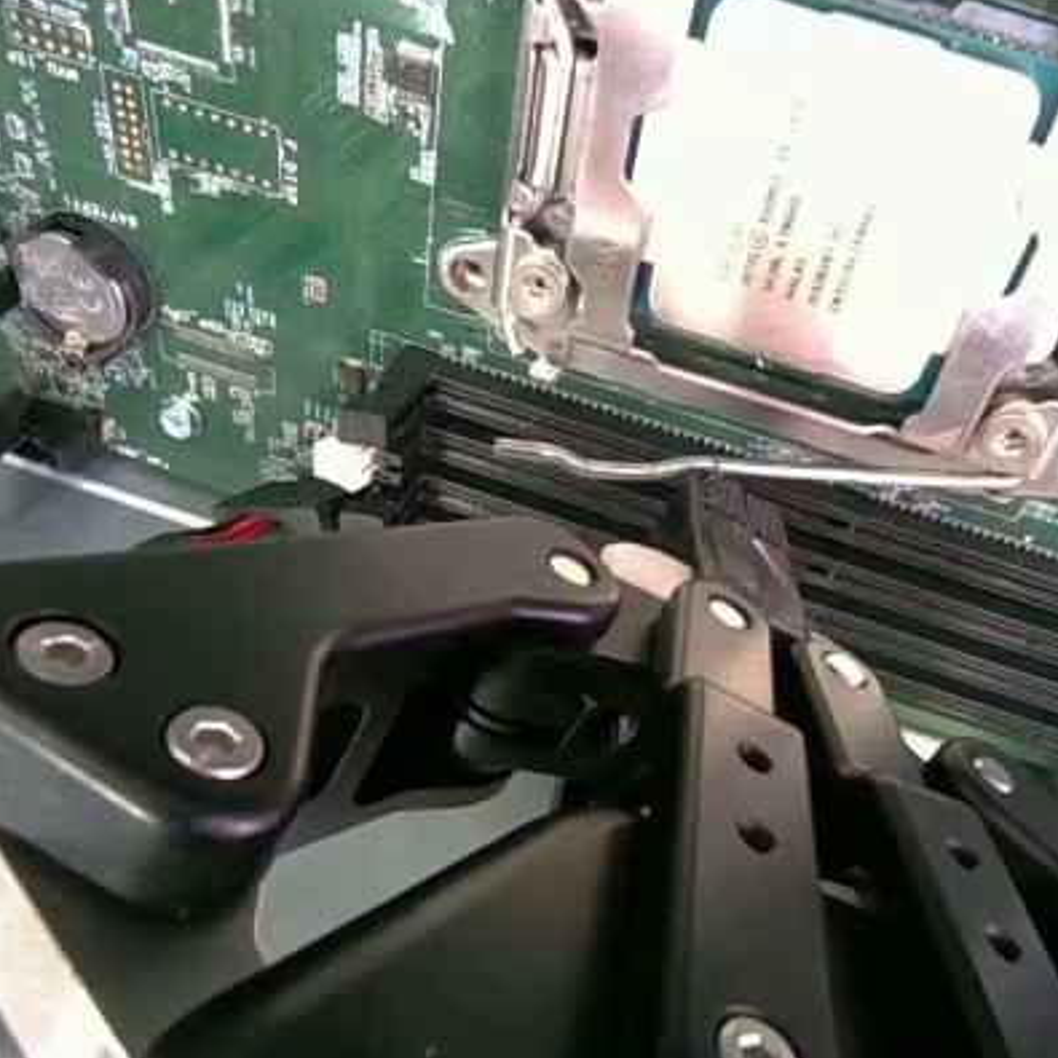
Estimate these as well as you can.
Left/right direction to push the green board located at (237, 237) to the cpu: right.
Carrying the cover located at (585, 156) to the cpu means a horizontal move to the right in the frame.
